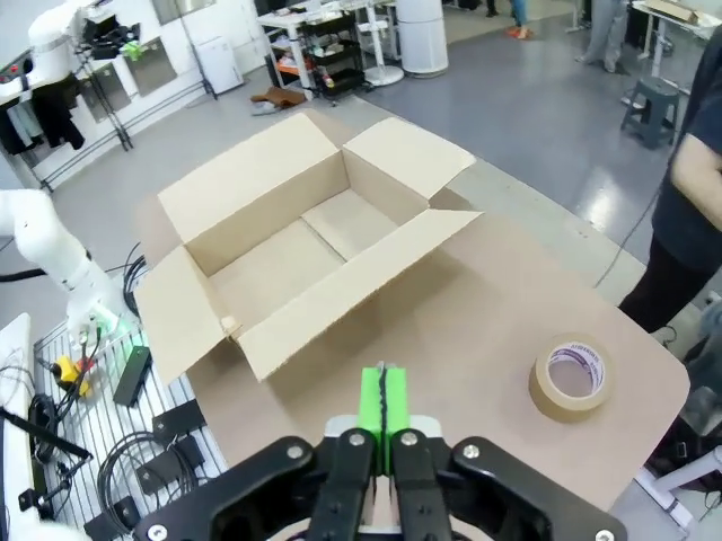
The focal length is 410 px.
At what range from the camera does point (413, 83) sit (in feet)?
9.878

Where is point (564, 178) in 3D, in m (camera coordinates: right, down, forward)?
(1.151, -0.579, 2.035)

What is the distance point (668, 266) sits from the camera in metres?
0.805

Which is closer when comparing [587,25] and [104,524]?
[104,524]

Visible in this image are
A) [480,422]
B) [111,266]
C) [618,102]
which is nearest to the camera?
[480,422]

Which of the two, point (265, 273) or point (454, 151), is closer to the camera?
point (454, 151)

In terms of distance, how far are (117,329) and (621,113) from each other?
327.2cm

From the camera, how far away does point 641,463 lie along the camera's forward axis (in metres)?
0.393

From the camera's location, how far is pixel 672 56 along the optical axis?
9.152 ft

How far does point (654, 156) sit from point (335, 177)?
2.419 m

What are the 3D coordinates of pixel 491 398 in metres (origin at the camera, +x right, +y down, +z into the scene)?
(0.173, 0.157, 0.504)

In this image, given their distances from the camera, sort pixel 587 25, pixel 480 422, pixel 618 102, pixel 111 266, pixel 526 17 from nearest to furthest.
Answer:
pixel 480 422
pixel 111 266
pixel 618 102
pixel 526 17
pixel 587 25

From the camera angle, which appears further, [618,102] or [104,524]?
[618,102]

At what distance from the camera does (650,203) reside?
1.822 m

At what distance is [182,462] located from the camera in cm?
64.3

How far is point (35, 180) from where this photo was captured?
9.894 ft

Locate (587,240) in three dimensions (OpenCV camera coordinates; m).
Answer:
(1.094, -0.195, 1.738)

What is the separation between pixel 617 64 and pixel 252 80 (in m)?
3.691

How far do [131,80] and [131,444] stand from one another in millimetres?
3866

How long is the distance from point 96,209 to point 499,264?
3.264m

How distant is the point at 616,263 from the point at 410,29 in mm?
2343

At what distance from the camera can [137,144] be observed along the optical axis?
3381 mm

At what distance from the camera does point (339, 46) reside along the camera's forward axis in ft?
9.033
